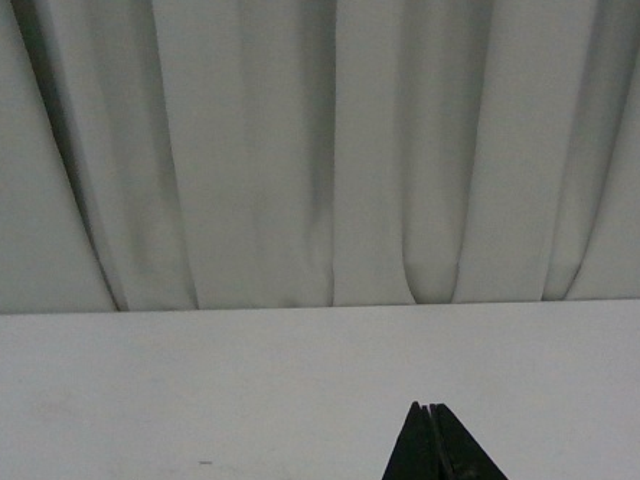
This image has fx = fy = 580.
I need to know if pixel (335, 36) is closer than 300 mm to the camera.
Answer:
No
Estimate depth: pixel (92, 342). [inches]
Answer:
Roughly 23.5 in from the viewpoint.
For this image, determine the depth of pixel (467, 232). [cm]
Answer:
It's about 55.2 cm away.
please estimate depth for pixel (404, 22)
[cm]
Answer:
It's 45.2 cm away.
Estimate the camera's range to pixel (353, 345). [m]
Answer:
0.569 m from the camera.
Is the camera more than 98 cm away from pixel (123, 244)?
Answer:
No
